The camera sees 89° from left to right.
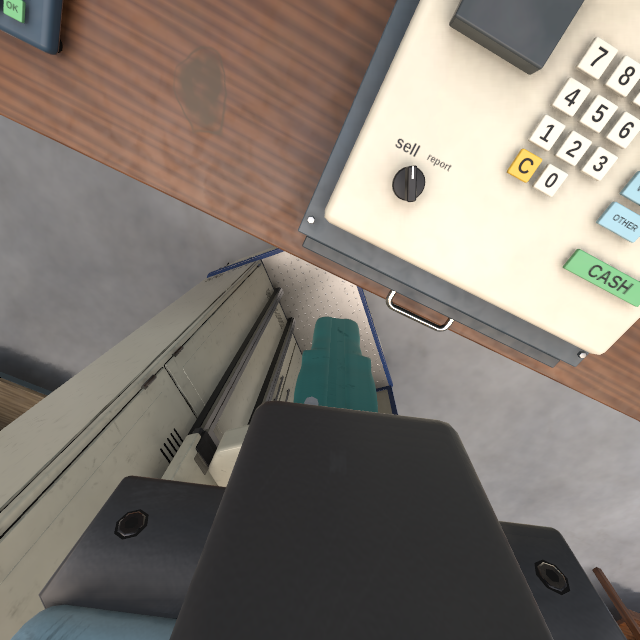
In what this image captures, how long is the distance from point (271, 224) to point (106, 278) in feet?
4.589

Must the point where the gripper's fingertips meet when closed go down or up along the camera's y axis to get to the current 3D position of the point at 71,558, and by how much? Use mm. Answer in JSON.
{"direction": "down", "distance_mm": 28}

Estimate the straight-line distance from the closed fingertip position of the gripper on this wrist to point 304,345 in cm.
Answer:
126.3

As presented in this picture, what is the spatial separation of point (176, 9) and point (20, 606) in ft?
2.172

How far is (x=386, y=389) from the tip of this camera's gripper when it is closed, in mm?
1367

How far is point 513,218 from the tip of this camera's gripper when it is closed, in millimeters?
275

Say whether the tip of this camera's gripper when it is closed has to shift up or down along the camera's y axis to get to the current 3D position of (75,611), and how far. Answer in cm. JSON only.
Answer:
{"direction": "down", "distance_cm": 3.1}

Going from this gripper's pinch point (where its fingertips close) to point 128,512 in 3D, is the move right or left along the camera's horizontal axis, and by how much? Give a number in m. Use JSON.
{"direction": "left", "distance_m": 0.040}

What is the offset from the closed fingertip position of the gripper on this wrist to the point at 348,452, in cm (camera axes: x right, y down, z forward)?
(-0.5, 1.1, -12.7)

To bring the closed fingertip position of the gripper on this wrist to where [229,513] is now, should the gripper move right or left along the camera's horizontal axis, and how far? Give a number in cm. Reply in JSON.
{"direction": "left", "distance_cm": 1.8}

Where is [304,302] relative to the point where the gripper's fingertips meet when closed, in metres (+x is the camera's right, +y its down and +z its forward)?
(-0.073, -0.079, 1.174)

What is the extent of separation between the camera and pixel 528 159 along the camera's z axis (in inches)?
11.92

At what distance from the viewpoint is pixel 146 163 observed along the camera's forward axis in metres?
0.473

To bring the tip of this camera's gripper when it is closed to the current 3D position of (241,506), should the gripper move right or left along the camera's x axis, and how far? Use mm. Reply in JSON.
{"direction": "left", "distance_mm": 16}

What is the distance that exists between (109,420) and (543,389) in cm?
185.6

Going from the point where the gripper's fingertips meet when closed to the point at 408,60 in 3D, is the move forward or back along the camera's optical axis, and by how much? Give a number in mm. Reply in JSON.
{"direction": "forward", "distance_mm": 117}

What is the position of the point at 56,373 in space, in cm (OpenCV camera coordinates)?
(-146.2, 29.7, 178.4)

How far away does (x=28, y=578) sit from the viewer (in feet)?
1.001

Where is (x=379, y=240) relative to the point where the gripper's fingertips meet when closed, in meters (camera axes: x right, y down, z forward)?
(0.057, -0.093, 0.182)

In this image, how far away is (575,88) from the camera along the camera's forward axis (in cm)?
27.9
